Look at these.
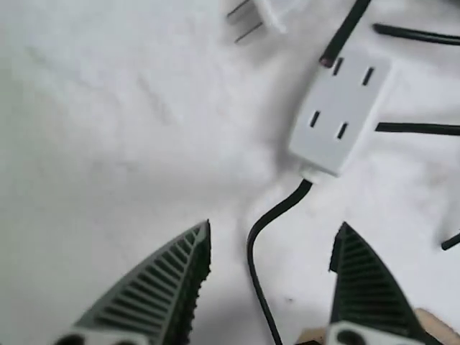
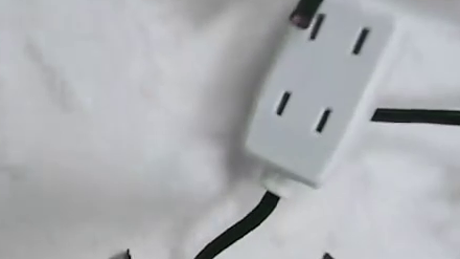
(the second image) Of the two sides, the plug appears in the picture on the right.
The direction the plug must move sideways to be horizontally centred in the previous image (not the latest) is left.
